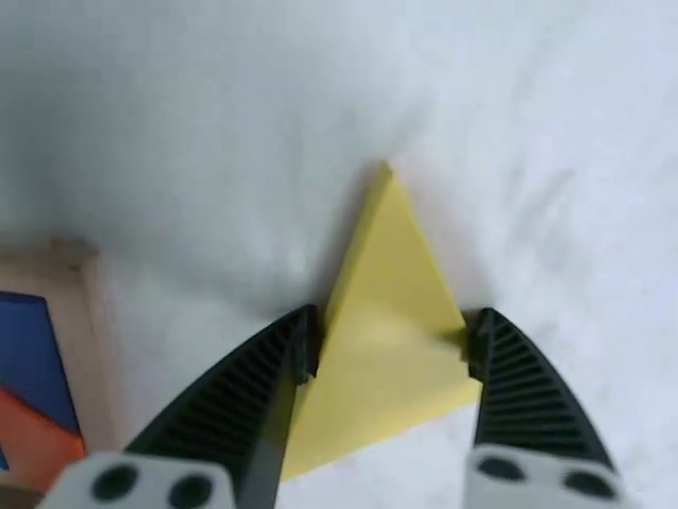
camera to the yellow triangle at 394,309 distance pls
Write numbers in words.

Eleven centimetres

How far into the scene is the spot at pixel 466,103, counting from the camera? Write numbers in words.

Eight centimetres

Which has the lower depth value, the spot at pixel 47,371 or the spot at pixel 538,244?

The spot at pixel 538,244

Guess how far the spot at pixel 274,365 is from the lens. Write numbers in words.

Ten centimetres

